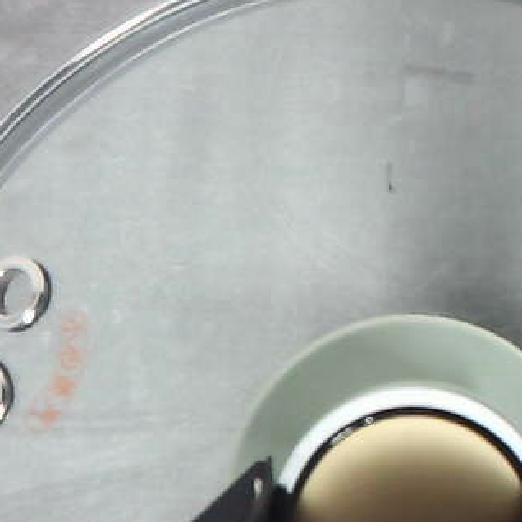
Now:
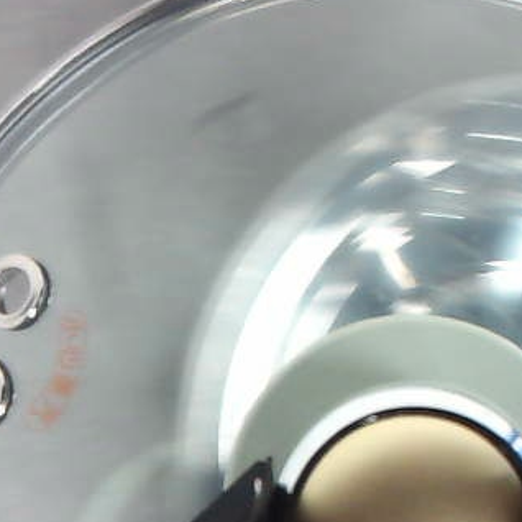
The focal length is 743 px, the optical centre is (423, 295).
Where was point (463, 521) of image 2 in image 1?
moved
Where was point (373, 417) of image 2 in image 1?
moved
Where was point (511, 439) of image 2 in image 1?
moved
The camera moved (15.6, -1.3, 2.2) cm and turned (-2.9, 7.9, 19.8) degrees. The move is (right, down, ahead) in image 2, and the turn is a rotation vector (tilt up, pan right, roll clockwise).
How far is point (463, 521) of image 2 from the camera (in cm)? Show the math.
In image 1: it moved, so can't triangulate
Depth ~ 9.3 cm
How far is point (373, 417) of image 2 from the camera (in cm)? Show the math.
In image 1: it moved, so can't triangulate
Depth ~ 10.8 cm
